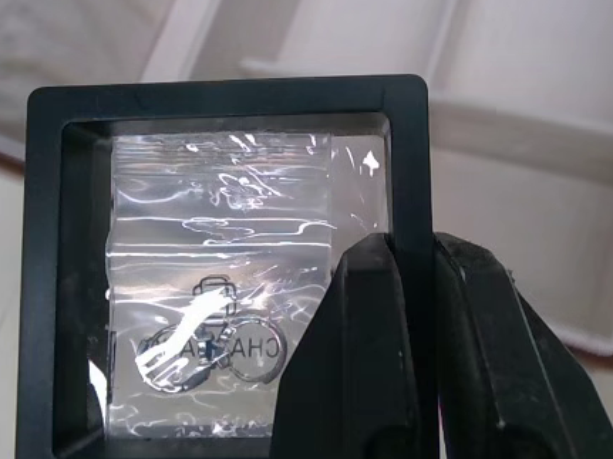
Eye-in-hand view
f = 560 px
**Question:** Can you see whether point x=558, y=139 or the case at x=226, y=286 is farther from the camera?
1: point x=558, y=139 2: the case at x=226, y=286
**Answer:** 1

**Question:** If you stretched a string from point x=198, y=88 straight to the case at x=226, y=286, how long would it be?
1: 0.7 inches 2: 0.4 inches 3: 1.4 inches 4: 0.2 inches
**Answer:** 3

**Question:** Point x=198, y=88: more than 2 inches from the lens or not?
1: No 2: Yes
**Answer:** 2

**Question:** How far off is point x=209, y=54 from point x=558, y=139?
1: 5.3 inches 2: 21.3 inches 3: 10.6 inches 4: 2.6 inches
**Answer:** 1

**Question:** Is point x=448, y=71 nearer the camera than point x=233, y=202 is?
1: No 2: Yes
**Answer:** 1

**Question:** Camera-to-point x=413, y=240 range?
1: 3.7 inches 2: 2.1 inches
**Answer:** 1

